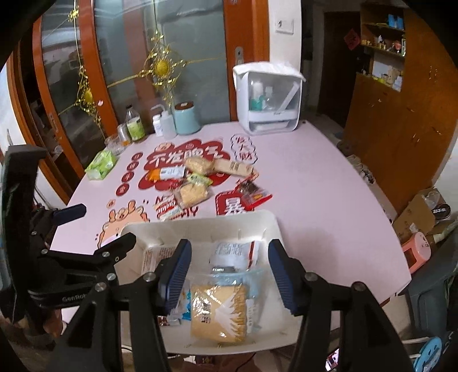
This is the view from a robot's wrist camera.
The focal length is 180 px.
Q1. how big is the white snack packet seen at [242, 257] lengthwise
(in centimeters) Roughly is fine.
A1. Around 9 cm

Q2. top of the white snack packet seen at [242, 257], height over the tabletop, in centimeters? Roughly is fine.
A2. Around 5 cm

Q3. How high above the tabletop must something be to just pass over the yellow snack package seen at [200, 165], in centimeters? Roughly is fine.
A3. Around 4 cm

